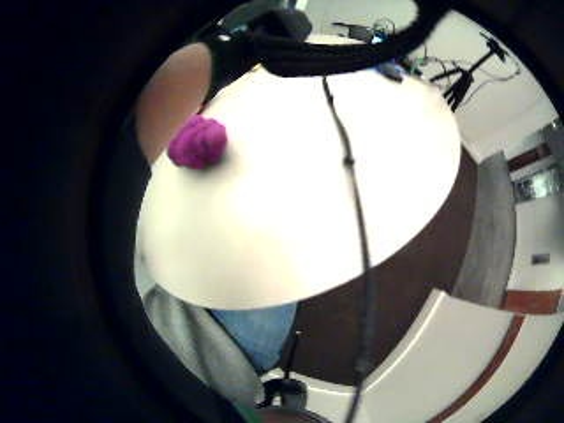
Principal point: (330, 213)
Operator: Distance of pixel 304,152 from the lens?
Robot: approximately 0.213m
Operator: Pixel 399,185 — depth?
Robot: approximately 0.221m
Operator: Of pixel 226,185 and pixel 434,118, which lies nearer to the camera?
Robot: pixel 226,185
